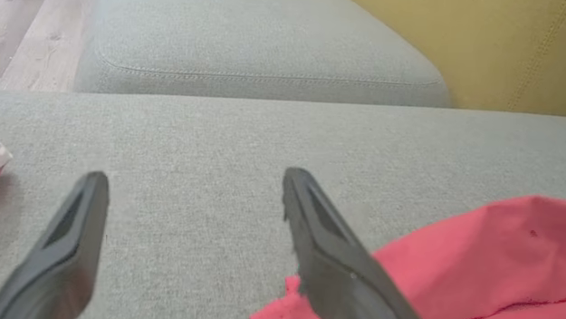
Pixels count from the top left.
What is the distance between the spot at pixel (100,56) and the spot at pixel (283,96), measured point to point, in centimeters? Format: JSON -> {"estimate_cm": 25.9}
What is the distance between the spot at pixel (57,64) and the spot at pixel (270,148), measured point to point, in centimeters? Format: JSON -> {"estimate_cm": 113.4}
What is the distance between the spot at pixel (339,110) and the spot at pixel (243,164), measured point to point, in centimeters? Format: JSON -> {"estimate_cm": 16.5}
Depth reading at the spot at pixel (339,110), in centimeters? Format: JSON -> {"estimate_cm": 46.7}
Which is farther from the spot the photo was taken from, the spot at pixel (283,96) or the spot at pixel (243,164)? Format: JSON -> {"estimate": "spot at pixel (283,96)"}
